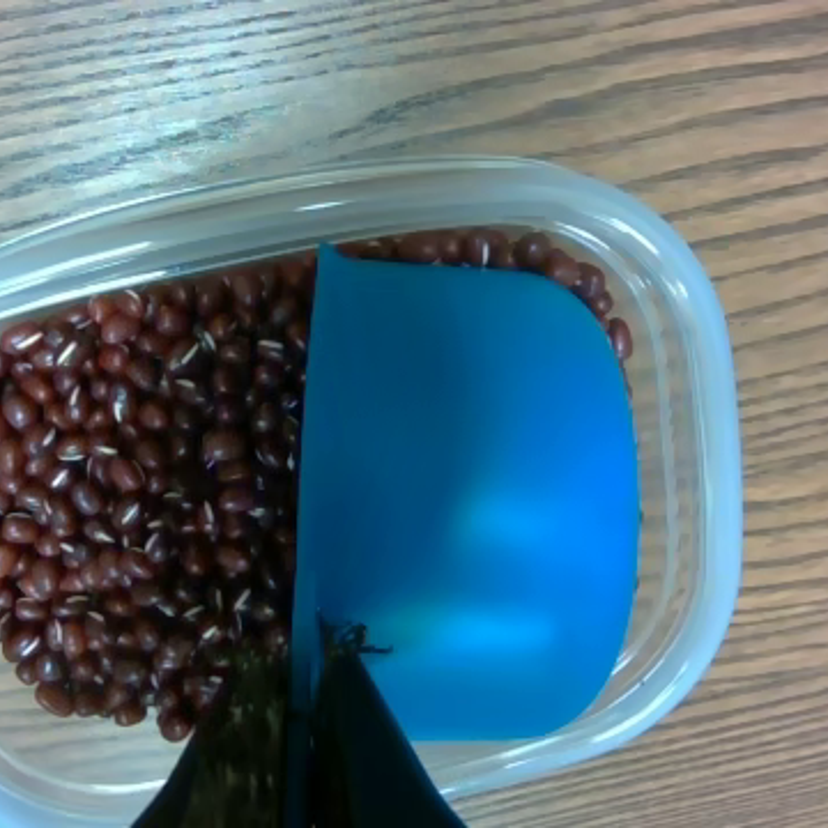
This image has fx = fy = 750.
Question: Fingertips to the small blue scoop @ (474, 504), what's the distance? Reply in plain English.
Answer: The small blue scoop @ (474, 504) lies roughly 3.3 cm from the fingertips.

